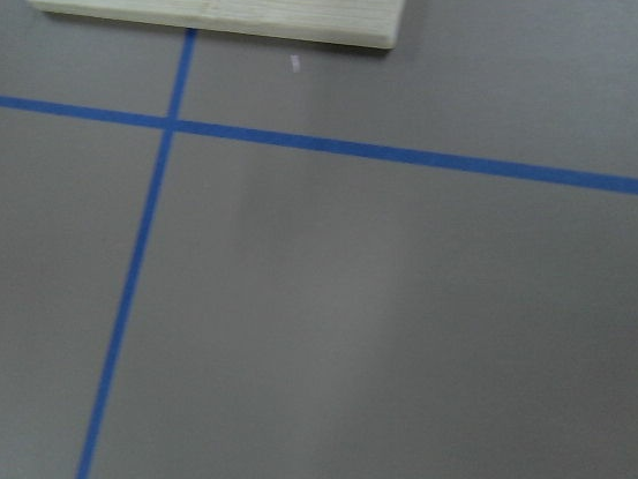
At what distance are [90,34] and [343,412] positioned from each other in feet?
1.232

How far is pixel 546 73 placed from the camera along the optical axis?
0.353 metres

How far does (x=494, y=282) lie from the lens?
1.119 ft

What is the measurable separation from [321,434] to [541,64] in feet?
0.938

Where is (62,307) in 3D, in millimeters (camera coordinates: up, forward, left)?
(-54, 421, 203)

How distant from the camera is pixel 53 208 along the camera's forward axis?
438 mm

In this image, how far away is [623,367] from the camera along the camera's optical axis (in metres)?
0.315

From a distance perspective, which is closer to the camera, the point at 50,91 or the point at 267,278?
the point at 267,278

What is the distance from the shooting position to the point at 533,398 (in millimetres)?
325

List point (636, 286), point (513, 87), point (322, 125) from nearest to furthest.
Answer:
1. point (636, 286)
2. point (513, 87)
3. point (322, 125)

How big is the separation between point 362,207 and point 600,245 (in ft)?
0.494

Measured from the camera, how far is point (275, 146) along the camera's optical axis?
1.296 ft

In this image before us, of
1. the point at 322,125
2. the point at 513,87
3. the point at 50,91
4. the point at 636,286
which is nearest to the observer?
the point at 636,286

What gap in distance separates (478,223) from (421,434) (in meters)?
0.140

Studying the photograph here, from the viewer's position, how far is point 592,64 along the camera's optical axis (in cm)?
34.6

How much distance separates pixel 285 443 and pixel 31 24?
423mm

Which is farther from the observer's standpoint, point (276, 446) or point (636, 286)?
point (276, 446)

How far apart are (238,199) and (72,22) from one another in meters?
0.234

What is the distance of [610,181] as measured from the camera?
332 millimetres

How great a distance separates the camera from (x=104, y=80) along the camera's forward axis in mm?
445

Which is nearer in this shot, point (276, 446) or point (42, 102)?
point (276, 446)

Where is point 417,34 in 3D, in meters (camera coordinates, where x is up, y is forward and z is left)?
(0.146, 0.379, -0.070)

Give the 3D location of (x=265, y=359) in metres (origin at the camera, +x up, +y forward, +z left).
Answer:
(-0.084, 0.372, 0.037)
